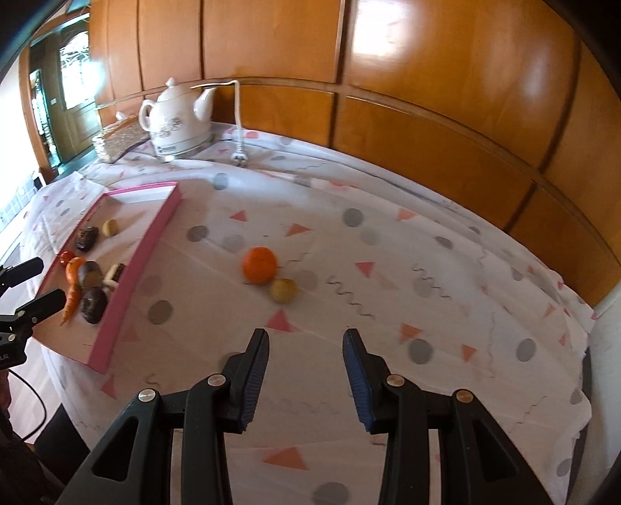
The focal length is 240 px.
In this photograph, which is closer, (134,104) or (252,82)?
(252,82)

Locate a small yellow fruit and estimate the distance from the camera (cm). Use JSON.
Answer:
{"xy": [283, 289], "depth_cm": 23.5}

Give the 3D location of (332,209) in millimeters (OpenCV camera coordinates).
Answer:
(40, -88, 337)

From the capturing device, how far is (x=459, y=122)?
0.267m

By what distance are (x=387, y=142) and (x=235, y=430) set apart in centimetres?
44.5

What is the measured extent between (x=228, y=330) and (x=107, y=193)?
37.7 cm

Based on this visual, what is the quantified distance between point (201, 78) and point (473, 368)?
0.800 metres

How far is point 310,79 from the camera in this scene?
34.2 centimetres

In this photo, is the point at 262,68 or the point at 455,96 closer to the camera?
the point at 455,96

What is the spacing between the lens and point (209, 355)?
0.663 feet

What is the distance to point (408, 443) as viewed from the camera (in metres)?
0.046

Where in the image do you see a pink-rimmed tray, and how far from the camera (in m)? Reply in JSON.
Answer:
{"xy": [163, 222], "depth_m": 0.291}

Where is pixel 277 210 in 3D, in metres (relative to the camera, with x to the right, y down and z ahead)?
(-0.039, -0.087, 0.336)

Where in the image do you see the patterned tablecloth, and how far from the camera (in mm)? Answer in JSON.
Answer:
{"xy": [388, 272], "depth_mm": 285}

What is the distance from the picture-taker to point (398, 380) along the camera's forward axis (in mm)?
72

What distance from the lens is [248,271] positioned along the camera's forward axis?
0.242m

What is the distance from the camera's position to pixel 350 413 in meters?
0.181

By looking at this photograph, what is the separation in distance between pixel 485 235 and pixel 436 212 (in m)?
0.108

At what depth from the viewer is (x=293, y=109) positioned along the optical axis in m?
0.405

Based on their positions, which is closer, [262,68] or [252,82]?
[262,68]
